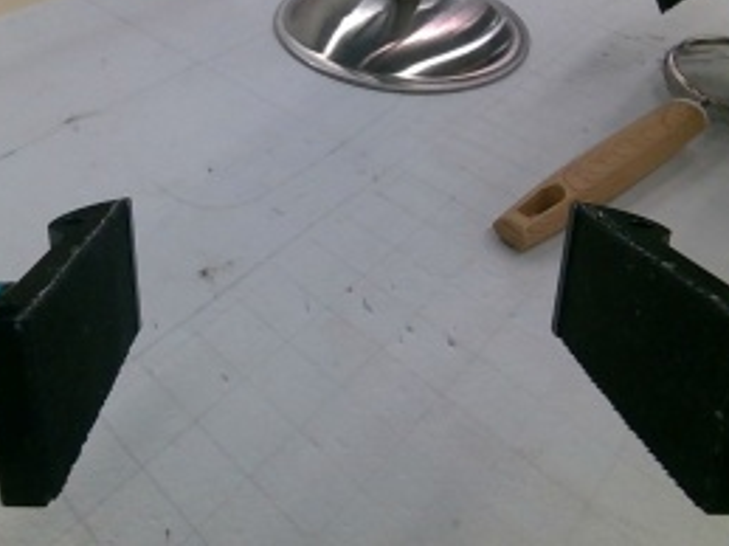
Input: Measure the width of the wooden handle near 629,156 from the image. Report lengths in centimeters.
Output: 2.0 cm
